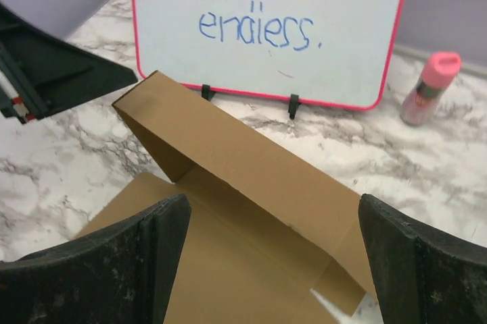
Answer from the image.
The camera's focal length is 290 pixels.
The photo places the whiteboard at a depth of 461 mm.
A grasp on the pink-capped bottle requires a jaw opening of about 38 mm.
The estimated depth of the pink-capped bottle from the camera is 383 mm.
The estimated distance from the pink-capped bottle at x=442, y=69 to the cardboard at x=274, y=246 is 326 mm.
The actual length of the pink-capped bottle is close to 128 mm.
